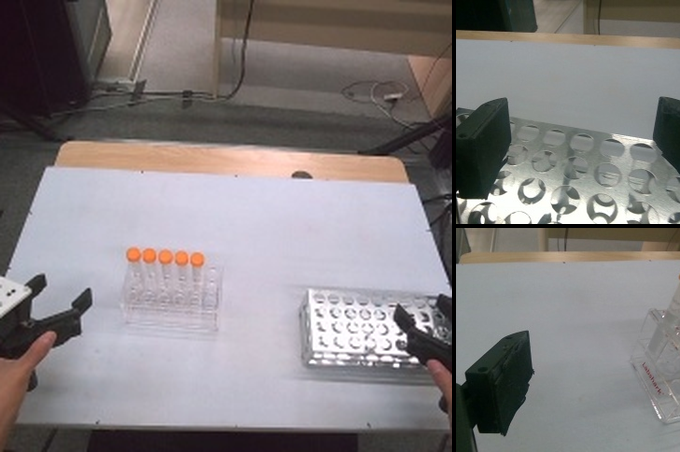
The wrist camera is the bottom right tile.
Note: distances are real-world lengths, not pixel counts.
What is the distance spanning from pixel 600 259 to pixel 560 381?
365 mm

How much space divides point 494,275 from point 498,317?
0.116 metres

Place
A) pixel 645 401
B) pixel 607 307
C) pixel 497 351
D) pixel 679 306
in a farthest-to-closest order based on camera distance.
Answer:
pixel 607 307 > pixel 645 401 > pixel 679 306 > pixel 497 351

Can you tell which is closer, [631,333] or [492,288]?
[631,333]

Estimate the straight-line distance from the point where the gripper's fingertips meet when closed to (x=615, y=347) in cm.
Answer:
14.0

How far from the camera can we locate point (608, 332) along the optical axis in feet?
0.865

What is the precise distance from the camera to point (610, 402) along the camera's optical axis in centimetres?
19.3

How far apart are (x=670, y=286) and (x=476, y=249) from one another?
2197 mm

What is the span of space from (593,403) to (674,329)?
0.328ft

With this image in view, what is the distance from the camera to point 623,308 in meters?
0.306

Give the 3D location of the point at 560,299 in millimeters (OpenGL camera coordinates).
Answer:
(-11, 62, -313)

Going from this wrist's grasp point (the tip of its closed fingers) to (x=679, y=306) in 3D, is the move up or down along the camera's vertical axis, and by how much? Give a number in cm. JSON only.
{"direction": "up", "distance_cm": 2.9}

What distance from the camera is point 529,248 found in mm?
2241

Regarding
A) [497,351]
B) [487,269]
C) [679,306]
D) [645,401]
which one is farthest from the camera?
[487,269]

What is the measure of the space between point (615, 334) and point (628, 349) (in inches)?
1.12

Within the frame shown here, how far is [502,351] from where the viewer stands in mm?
78

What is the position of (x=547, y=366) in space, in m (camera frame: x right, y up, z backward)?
(-0.021, -0.028, -0.221)

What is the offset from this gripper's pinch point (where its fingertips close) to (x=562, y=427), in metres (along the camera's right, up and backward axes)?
(-0.025, -0.073, -0.065)

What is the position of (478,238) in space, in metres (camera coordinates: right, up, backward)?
(-0.970, 1.112, -2.317)

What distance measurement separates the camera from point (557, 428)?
0.571 feet

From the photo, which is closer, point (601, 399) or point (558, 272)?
point (601, 399)

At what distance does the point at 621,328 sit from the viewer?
0.272 m

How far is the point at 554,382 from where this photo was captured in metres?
0.207

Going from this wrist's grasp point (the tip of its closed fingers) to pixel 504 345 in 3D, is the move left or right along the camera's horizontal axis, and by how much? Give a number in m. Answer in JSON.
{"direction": "left", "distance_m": 0.046}

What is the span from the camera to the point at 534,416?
18.1 cm

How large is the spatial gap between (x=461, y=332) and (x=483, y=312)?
4.1cm

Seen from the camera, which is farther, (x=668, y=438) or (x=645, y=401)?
(x=645, y=401)
